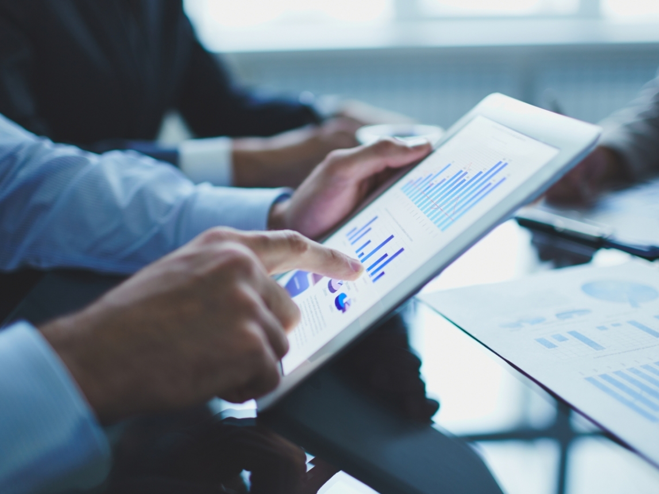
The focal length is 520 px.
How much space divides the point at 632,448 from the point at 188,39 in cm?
122

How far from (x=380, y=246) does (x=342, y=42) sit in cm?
213

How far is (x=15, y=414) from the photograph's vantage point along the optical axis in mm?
268

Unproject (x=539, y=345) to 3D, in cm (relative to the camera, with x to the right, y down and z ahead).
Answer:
(15, 7, 37)

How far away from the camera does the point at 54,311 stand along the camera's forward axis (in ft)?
1.65

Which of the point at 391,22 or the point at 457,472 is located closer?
the point at 457,472

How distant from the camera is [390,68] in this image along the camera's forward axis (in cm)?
232

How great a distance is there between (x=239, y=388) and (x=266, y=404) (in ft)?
0.09

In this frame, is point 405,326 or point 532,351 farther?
point 405,326

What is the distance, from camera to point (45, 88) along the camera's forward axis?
3.06 feet

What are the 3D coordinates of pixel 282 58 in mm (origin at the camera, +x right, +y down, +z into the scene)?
(-205, -829, 2292)

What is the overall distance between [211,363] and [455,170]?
0.26m

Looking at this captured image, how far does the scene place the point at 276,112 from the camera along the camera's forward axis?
4.05 ft

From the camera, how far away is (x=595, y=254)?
0.57 m

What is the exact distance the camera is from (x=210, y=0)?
242 centimetres

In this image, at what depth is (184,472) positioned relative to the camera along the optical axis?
279 mm

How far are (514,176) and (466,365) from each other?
137 mm

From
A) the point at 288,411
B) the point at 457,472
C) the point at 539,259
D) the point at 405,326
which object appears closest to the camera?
the point at 457,472

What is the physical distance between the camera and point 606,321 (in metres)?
0.39

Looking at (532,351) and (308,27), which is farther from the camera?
(308,27)

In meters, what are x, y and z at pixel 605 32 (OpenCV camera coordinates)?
(1.25, -0.97, 2.28)

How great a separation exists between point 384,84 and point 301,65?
1.25 ft

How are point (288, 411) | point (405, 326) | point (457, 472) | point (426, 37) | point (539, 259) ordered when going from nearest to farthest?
point (457, 472) → point (288, 411) → point (405, 326) → point (539, 259) → point (426, 37)
